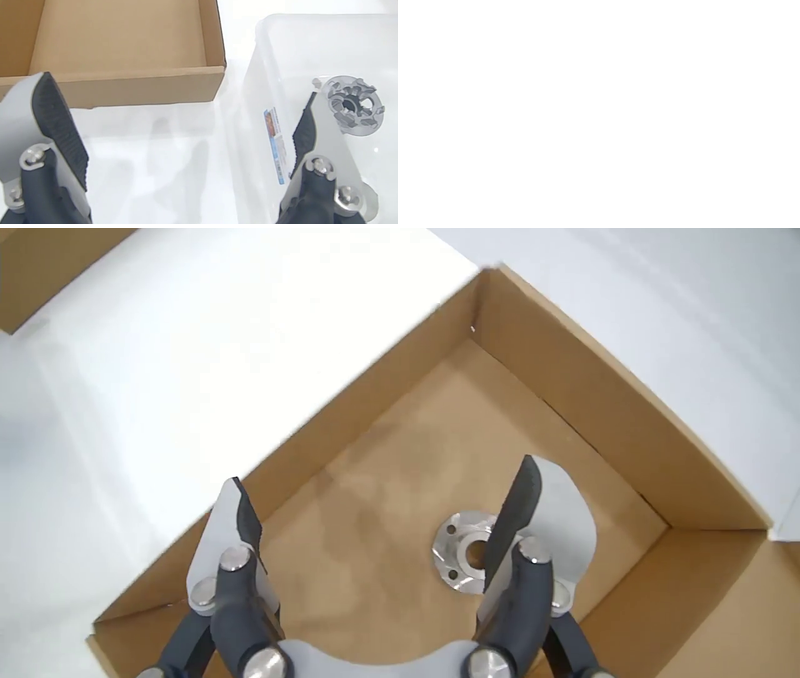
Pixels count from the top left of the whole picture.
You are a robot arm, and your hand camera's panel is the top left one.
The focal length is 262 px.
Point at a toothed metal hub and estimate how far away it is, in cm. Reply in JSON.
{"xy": [350, 110], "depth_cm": 23.1}
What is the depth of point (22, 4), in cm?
29.7
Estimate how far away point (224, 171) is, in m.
0.254
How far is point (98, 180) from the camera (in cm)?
24.9
